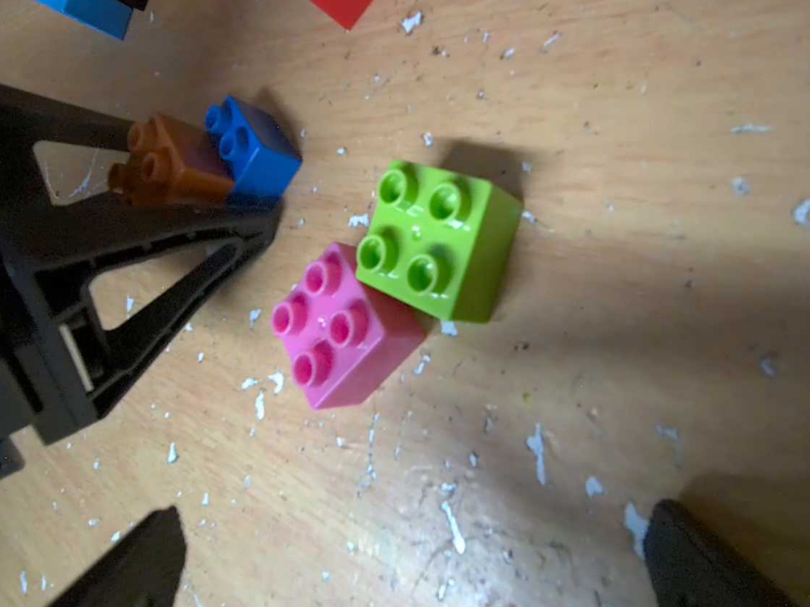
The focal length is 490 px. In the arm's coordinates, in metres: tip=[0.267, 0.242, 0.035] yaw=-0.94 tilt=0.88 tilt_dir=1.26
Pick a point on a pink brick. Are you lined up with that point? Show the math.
Pink brick: pixel (339, 328)
Spot straight below the gripper: (474, 500)
Gap right in the image: about -0.027 m
Gap up in the image: about 0.038 m
Image right, in the arm's axes = (cos(yaw), sin(yaw)) = (cos(-0.94), sin(-0.94)) = (0.590, -0.808)
Image up, in the arm's axes = (-sin(yaw), cos(yaw)) = (0.808, 0.590)
Move = gap right * image right + gap up * image up = -0.027 * (0.590, -0.808) + 0.038 * (0.808, 0.590) = (0.015, 0.044) m
Goal = tip + move = (0.267, 0.242) + (0.015, 0.044) = (0.282, 0.286) m
Distance to move = sqrt(0.015^2 + 0.044^2) = 0.046 m
Lined up (within 0.02 m)? 0.046 >= 0.02, so no
